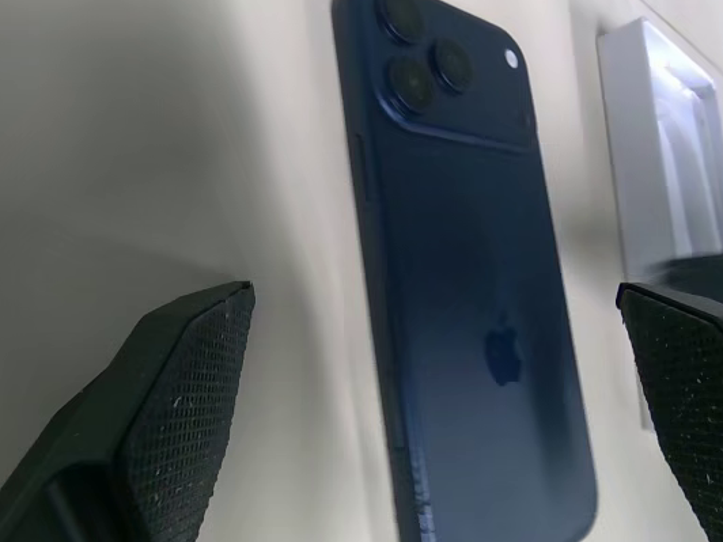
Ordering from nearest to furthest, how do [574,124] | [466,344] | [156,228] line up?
1. [156,228]
2. [466,344]
3. [574,124]

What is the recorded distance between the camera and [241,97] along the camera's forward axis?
0.387 ft

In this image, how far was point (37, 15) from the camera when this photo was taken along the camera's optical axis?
3.64 inches

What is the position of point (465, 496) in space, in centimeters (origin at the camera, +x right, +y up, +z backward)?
(2.5, -5.4, -12.8)

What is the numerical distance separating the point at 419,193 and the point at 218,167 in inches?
1.95

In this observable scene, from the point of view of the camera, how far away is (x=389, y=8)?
13.4 cm

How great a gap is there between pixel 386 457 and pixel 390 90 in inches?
3.53

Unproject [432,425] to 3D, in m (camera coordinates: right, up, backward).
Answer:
(0.017, -0.036, -0.124)

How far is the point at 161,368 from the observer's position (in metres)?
0.066

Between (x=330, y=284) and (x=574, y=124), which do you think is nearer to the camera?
(x=330, y=284)

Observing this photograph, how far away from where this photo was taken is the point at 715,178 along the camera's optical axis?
0.293 metres

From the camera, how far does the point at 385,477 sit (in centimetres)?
12.8

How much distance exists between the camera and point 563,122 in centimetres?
21.7

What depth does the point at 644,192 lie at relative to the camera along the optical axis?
0.228 metres

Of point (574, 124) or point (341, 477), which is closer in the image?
point (341, 477)

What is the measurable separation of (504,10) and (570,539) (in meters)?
0.187

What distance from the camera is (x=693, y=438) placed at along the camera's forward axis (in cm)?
7.6

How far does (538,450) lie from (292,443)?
0.259 feet

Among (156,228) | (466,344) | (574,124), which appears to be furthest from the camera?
(574,124)

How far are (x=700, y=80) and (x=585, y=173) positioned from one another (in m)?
0.136

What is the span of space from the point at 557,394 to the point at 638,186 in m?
0.118

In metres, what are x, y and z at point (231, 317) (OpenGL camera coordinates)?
(-0.021, -0.008, -0.089)
